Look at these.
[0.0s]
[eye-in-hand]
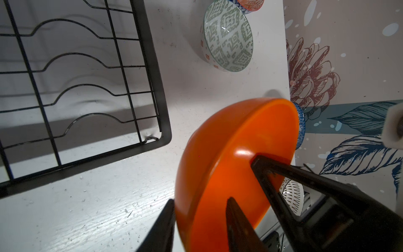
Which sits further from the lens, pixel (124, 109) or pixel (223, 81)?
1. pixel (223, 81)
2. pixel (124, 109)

1.

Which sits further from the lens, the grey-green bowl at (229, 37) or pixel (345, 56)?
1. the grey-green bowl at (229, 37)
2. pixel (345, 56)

2.

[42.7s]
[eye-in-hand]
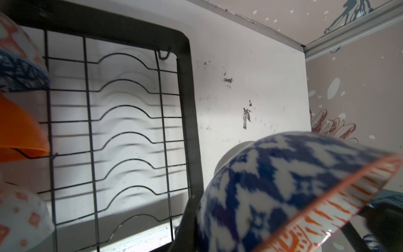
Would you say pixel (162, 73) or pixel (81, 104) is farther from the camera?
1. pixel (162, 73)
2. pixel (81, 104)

1.

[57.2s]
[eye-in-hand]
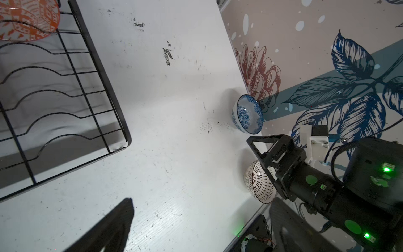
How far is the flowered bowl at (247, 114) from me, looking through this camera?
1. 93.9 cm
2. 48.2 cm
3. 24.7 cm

2.

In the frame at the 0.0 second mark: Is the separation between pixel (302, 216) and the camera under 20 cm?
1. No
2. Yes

2.

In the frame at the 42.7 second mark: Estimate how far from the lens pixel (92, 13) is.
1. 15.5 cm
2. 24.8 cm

1.

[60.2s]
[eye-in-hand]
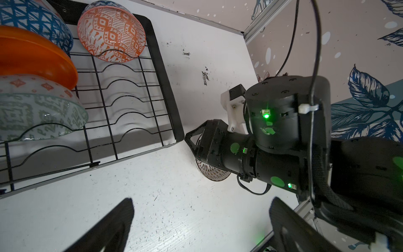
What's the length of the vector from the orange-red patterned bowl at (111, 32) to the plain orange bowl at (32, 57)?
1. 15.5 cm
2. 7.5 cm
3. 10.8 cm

1.

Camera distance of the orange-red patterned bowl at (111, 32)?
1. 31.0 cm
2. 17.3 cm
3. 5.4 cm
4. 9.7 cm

1.

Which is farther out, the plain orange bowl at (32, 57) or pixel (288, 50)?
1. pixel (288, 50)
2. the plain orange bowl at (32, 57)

1.

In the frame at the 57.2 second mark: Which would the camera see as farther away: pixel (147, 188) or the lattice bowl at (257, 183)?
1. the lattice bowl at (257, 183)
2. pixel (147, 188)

1.

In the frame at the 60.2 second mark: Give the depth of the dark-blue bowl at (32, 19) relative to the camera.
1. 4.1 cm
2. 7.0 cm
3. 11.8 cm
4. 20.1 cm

4.

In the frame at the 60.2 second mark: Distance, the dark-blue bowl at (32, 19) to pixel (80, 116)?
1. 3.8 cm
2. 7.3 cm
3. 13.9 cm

3.

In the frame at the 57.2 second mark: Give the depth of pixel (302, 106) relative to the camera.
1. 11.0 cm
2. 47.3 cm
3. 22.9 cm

2.

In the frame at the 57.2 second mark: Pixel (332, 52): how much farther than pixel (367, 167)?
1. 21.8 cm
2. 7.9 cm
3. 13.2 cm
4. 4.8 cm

1.

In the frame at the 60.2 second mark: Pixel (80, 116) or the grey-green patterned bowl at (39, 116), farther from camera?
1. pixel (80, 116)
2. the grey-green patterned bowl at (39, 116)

1.

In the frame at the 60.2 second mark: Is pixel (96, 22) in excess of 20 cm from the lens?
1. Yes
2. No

1.

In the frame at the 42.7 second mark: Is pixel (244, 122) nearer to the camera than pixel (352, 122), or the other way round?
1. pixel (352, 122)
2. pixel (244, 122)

2.

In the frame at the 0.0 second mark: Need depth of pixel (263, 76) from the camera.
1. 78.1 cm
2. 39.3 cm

2.

